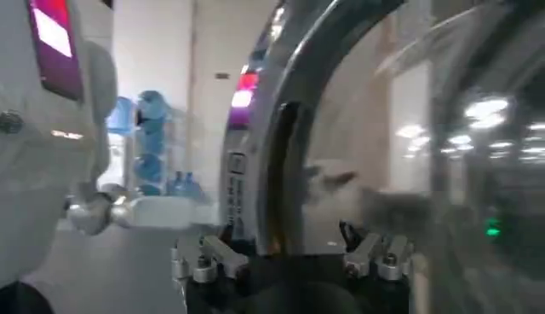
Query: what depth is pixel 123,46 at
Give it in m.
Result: 3.595 m.
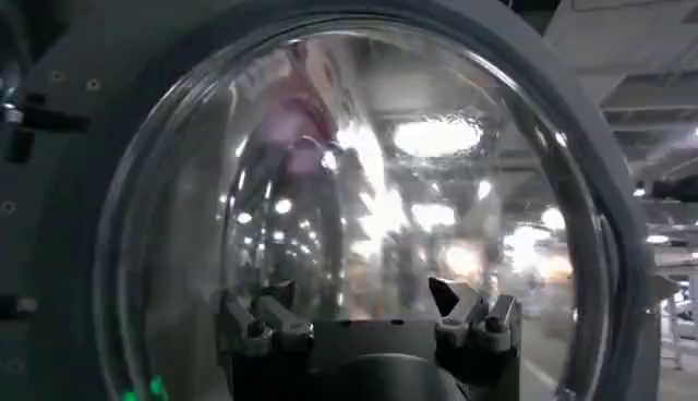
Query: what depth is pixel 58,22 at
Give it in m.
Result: 0.272 m.
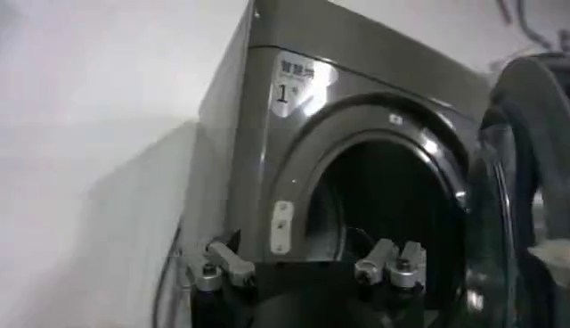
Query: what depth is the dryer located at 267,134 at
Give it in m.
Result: 0.503 m.
